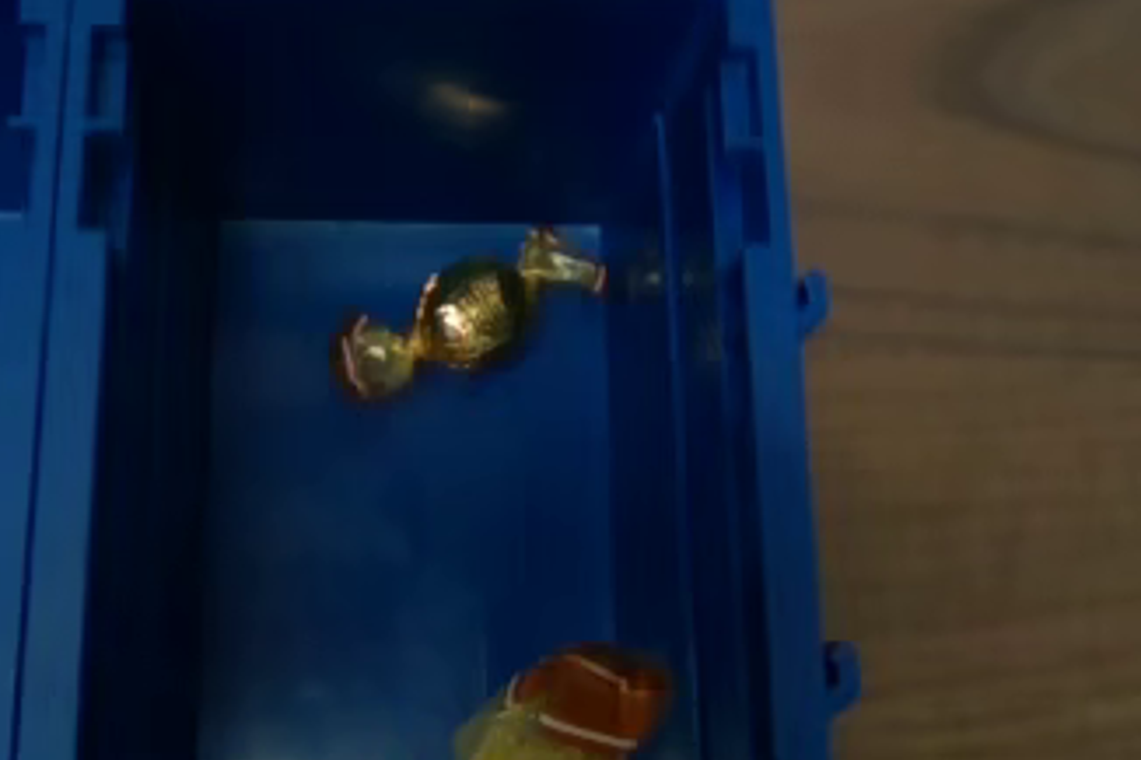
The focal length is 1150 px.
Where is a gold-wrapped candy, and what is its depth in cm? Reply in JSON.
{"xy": [463, 330], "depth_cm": 22.0}
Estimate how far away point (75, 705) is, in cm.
13.4
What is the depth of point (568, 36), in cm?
17.6
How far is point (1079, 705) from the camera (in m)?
0.231
